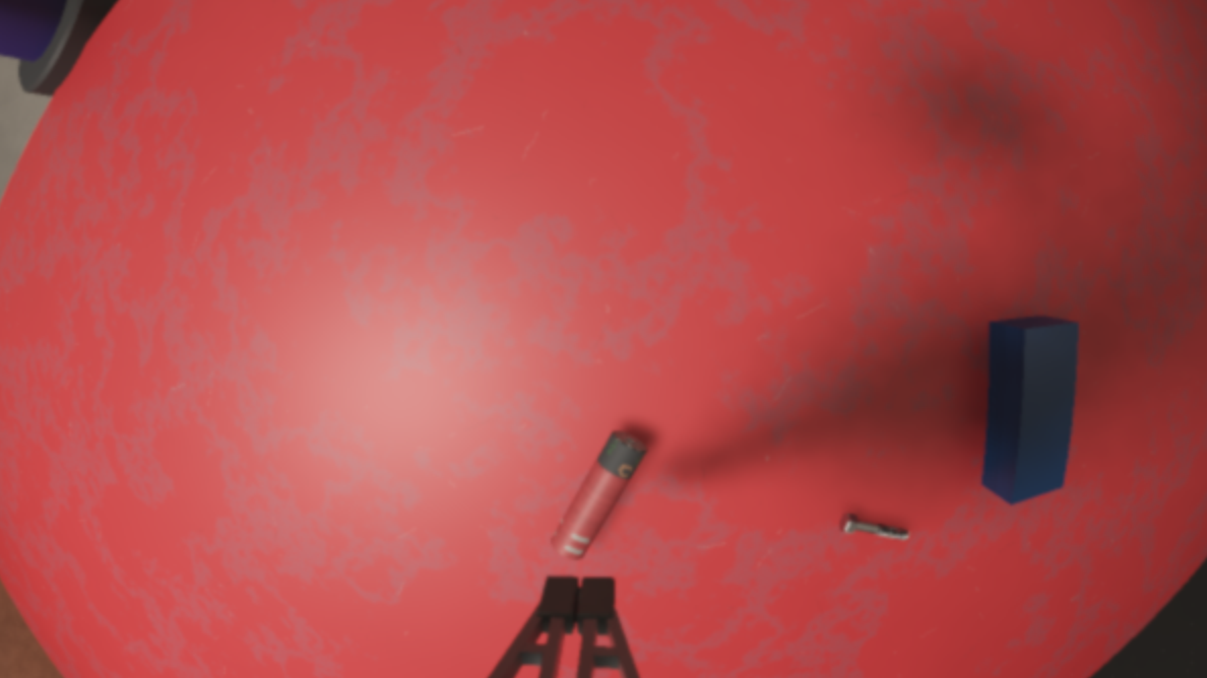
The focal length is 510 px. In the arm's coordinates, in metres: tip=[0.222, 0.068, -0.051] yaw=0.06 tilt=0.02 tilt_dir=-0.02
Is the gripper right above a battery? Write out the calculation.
Battery: at (598, 494)
Where the gripper would land: (590, 511)
Offset right in the image ≈ 0.003 m
Offset up in the image ≈ 0.007 m
Image right, in the arm's axes = (cos(yaw), sin(yaw)) = (cos(0.06), sin(0.06)) = (0.998, 0.060)
Image up, in the arm's axes = (-sin(yaw), cos(yaw)) = (-0.060, 0.998)
Move = offset right * image right + offset up * image up = 0.003 * (0.998, 0.060) + 0.007 * (-0.060, 0.998) = (0.003, 0.007) m
Goal = tip + move = (0.222, 0.068) + (0.003, 0.007) = (0.225, 0.075) m
Distance to move = sqrt(0.003^2 + 0.007^2) = 0.008 m
Lined up (within 0.02 m)? 0.008 < 0.02, so yes
